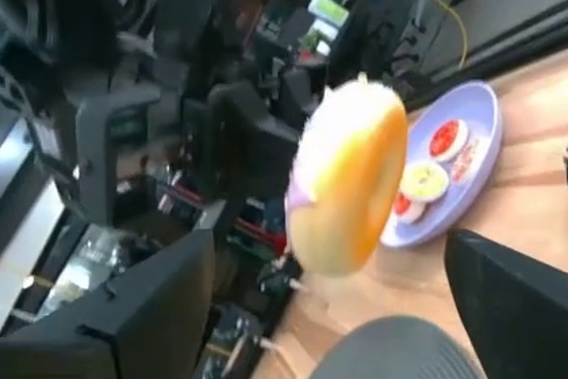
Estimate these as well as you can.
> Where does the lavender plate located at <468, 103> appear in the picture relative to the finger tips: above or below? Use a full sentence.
The lavender plate located at <468, 103> appears above the finger tips in the picture.
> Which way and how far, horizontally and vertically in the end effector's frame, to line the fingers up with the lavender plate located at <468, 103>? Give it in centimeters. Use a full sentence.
Aligning the claw with the lavender plate located at <468, 103> in the tool frame takes 17.8 centimeters right and 4.4 centimeters down.
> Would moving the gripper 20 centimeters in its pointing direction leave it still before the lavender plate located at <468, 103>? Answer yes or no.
yes
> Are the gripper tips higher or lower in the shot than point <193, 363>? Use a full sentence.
In the shot, the gripper tips appear higher than point <193, 363>.
